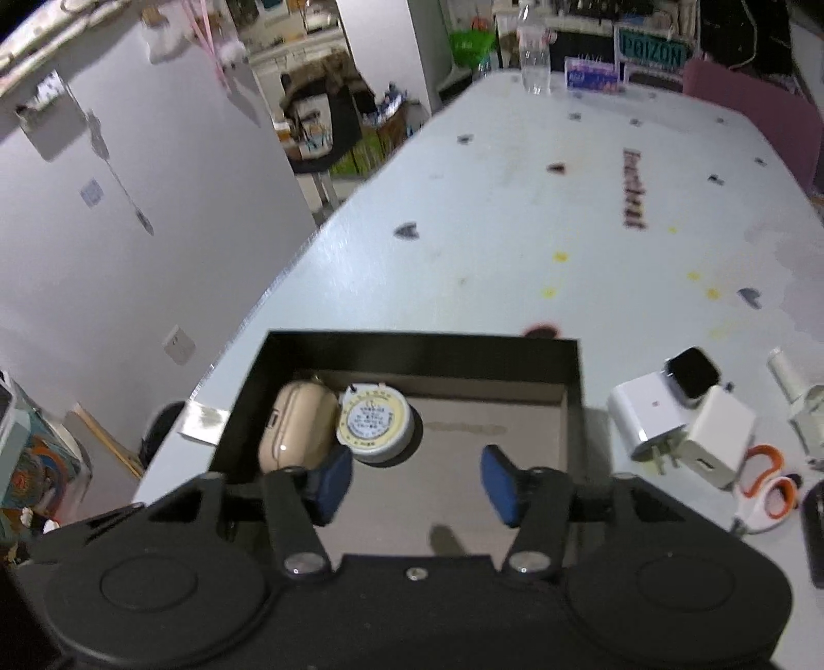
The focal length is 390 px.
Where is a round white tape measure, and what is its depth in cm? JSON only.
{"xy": [373, 422], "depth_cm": 24.5}
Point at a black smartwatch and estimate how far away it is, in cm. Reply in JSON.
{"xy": [692, 371], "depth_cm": 22.8}
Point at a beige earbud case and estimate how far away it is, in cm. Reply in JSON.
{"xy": [298, 430], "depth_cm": 22.6}
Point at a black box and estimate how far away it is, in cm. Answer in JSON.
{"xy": [412, 353], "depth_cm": 23.4}
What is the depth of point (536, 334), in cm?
28.9
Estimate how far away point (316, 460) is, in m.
0.228
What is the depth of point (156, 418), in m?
0.951
